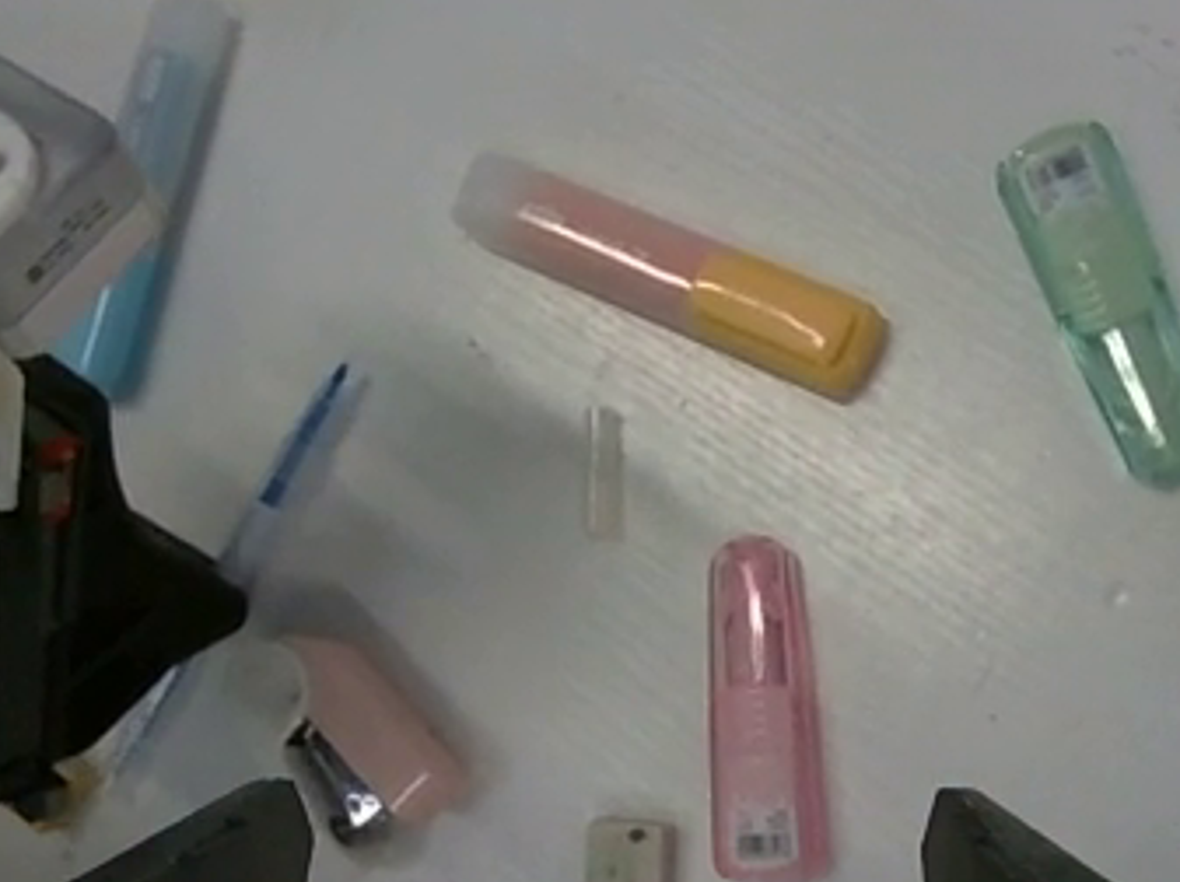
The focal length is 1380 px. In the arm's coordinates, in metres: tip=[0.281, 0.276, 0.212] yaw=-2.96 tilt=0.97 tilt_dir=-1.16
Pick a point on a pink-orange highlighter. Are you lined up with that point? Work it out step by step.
Pink-orange highlighter: at (765, 813)
Where the gripper would land if lowered straight down: (901, 774)
Gap right in the image ≈ -0.030 m
Gap up in the image ≈ -0.010 m
Image right, in the arm's axes = (cos(yaw), sin(yaw)) = (cos(-2.96), sin(-2.96)) = (-0.984, -0.181)
Image up, in the arm's axes = (-sin(yaw), cos(yaw)) = (0.181, -0.984)
Move = gap right × image right + gap up × image up = -0.030 × (-0.984, -0.181) + (-0.010) × (0.181, -0.984) = (0.028, 0.015) m
Target = tip + move = (0.281, 0.276) + (0.028, 0.015) = (0.309, 0.291) m
Distance to move = √(0.028² + 0.015²) = 0.032 m
Lined up (within 0.02 m)? 0.032 ≥ 0.02, so no
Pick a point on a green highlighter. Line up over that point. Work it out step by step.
Green highlighter: at (1069, 197)
Where the gripper would land if lowered straight down: (901, 774)
Gap right in the image ≈ 0.043 m
Gap up in the image ≈ 0.132 m
Image right, in the arm's axes = (cos(yaw), sin(yaw)) = (cos(-2.96), sin(-2.96)) = (-0.984, -0.181)
Image up, in the arm's axes = (-sin(yaw), cos(yaw)) = (0.181, -0.984)
Move = gap right × image right + gap up × image up = 0.043 × (-0.984, -0.181) + 0.132 × (0.181, -0.984) = (-0.018, -0.138) m
Target = tip + move = (0.281, 0.276) + (-0.018, -0.138) = (0.263, 0.138) m
Distance to move = √((-0.018)² + (-0.138)²) = 0.139 m
Lined up already (within 0.02 m)? 0.139 ≥ 0.02, so no
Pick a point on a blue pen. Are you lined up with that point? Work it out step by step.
Blue pen: at (176, 85)
Where the gripper would land if lowered straight down: (901, 774)
Gap right in the image ≈ -0.202 m
Gap up in the image ≈ 0.195 m
Image right, in the arm's axes = (cos(yaw), sin(yaw)) = (cos(-2.96), sin(-2.96)) = (-0.984, -0.181)
Image up, in the arm's axes = (-sin(yaw), cos(yaw)) = (0.181, -0.984)
Move = gap right × image right + gap up × image up = -0.202 × (-0.984, -0.181) + 0.195 × (0.181, -0.984) = (0.234, -0.155) m
Target = tip + move = (0.281, 0.276) + (0.234, -0.155) = (0.515, 0.121) m
Distance to move = √(0.234² + (-0.155)²) = 0.281 m
Lined up (within 0.02 m)? 0.281 ≥ 0.02, so no
